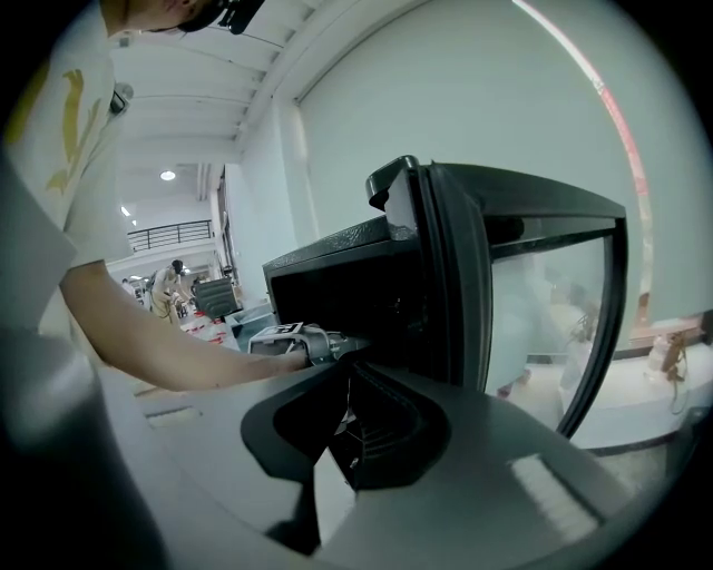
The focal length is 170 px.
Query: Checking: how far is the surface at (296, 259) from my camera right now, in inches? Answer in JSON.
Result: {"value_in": 9.0}
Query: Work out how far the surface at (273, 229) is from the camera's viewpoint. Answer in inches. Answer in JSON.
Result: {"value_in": 48.3}
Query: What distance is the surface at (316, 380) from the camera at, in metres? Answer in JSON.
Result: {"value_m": 0.078}
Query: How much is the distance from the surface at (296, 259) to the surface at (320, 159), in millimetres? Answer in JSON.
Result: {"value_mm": 1122}
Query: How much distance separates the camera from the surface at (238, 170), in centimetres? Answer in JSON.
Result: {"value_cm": 162.9}
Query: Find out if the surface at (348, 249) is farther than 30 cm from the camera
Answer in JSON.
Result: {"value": false}
